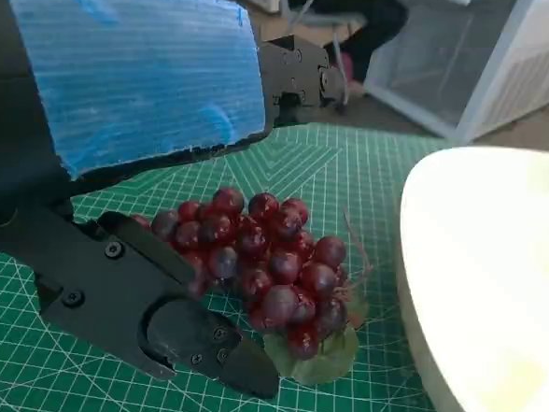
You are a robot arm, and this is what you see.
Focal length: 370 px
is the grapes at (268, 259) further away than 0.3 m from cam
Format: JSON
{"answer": false}
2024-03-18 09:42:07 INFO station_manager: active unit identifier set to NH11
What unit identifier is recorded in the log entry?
NH11
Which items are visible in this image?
Grapes, a gripper with blue tape, a green mat, a white rounded object and a clear plastic bin
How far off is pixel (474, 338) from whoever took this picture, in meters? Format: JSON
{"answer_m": 0.218}
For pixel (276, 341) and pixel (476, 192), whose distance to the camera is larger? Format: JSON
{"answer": "pixel (476, 192)"}
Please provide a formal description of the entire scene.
A black gripper with blue tape on it is positioned over a bunch of dark red grapes with green leaves, which rests on a gridded mat. A white, rounded object stands to the right. In the blurred background, a translucent container and part of a person are visible.
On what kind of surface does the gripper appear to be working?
A green mat with white grid lines
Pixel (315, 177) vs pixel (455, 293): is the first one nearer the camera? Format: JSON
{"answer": false}
